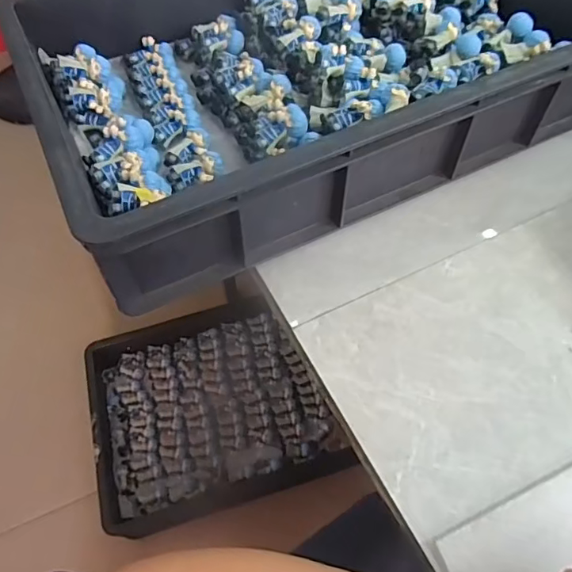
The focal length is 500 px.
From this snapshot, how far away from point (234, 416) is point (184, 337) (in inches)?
9.84

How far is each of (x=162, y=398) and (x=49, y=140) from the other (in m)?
0.838

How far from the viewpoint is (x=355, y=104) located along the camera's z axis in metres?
0.506

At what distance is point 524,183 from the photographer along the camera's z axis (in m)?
0.544

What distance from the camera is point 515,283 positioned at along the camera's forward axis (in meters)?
0.478

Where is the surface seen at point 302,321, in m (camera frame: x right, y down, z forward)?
(0.013, 0.031, 0.454)

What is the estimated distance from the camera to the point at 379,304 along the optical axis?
46.5 centimetres

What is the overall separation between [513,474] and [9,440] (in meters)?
1.156

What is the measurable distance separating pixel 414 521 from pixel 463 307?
0.186 metres

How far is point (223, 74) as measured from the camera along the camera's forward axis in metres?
0.576

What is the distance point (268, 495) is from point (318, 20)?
2.930ft

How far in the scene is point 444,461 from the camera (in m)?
0.390

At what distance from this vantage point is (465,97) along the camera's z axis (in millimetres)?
439

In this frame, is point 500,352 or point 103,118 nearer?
point 500,352

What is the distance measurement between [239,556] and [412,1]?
612mm

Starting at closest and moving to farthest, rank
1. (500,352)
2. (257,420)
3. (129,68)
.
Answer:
(500,352) < (129,68) < (257,420)

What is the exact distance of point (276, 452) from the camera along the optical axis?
1.088 meters

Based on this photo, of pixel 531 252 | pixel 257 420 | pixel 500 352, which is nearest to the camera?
pixel 500 352

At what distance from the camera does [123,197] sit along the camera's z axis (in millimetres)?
448

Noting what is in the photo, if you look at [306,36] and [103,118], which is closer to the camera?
[103,118]

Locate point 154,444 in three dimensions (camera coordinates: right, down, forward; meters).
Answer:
(-0.288, 0.343, 1.095)

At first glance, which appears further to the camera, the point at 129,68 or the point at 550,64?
the point at 129,68

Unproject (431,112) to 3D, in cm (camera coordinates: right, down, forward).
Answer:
(12.3, -14.8, 43.0)
